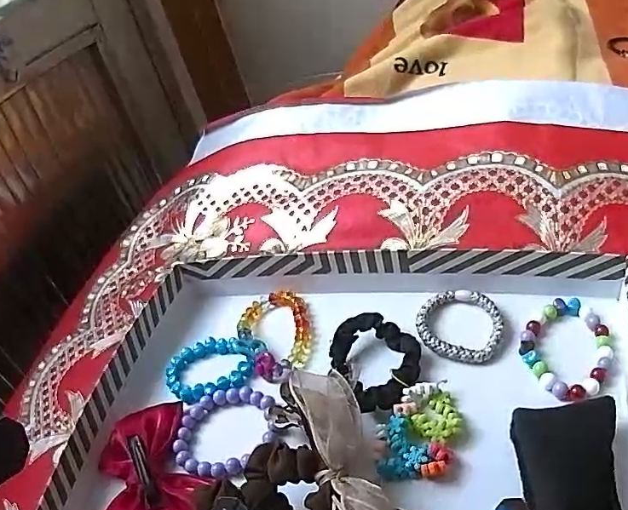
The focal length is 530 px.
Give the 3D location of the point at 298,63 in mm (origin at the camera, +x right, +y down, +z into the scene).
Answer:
(-30, -328, 853)

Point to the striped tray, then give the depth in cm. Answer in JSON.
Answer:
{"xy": [400, 264], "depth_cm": 35.1}

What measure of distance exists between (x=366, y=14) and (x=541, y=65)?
39.0cm

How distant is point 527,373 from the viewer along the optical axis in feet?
0.927

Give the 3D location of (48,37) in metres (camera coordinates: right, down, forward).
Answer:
(-0.335, -0.294, 0.570)

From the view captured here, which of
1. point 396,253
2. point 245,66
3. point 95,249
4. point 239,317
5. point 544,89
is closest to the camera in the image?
point 396,253

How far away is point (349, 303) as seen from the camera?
14.51 inches

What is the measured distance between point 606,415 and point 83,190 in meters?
0.651

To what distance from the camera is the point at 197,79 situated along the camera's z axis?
81.6cm

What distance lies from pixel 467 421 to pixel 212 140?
17.12 inches

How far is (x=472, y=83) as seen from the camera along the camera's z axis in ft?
1.511

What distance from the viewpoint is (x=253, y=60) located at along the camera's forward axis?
87.2 centimetres

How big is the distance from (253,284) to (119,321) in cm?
13.5

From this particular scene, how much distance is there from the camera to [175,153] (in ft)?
2.694

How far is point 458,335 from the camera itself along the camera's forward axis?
0.320 m

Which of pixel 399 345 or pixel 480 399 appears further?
pixel 399 345

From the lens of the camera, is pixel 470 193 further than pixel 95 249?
No

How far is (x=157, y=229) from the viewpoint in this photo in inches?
21.04
